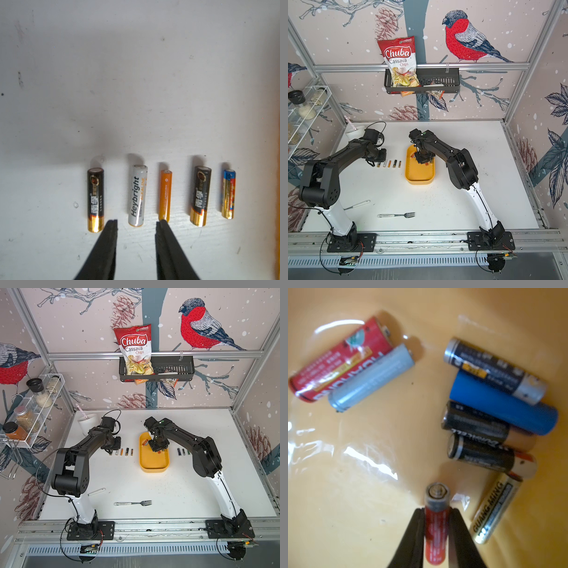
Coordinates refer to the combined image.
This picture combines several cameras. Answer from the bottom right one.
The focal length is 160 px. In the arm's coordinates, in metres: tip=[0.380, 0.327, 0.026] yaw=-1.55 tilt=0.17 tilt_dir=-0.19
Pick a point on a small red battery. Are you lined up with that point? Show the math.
Small red battery: at (436, 532)
Going straight down, the gripper lands at: (434, 516)
Error right in the picture ~ 0.000 m
Error up in the picture ~ -0.002 m
Picture right, in the arm's axes = (cos(yaw), sin(yaw)) = (cos(-1.55), sin(-1.55)) = (0.021, -1.000)
Picture up, in the arm's axes = (-sin(yaw), cos(yaw)) = (1.000, 0.021)
Move = error right * picture right + error up * picture up = 0.000 * (0.021, -1.000) + (-0.002) * (1.000, 0.021) = (-0.002, 0.000) m
Target = tip + move = (0.380, 0.327) + (-0.002, 0.000) = (0.378, 0.327) m
Length of the move = sqrt((-0.002)**2 + 0.000**2) = 0.002 m
Lined up (within 0.02 m)? 0.002 < 0.02, so yes
